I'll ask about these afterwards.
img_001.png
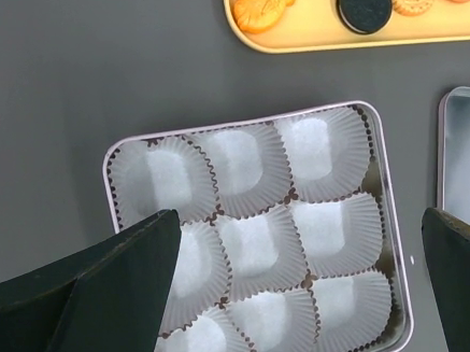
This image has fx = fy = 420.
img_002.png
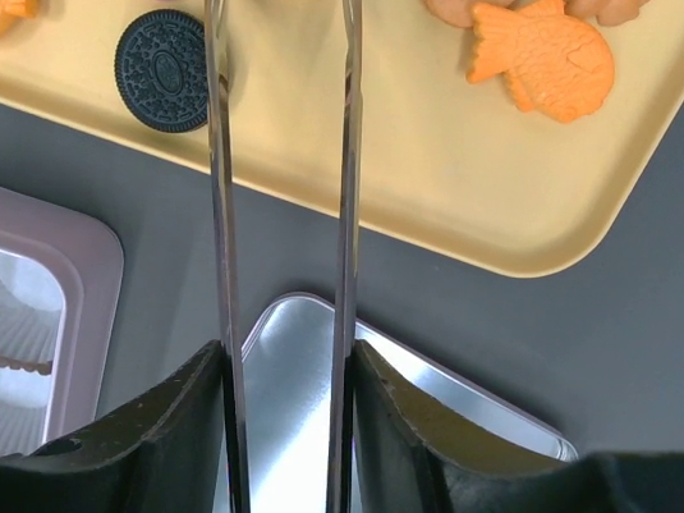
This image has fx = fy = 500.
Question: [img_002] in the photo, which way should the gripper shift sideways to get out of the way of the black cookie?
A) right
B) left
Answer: A

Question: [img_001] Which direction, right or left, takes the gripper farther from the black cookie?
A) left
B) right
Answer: A

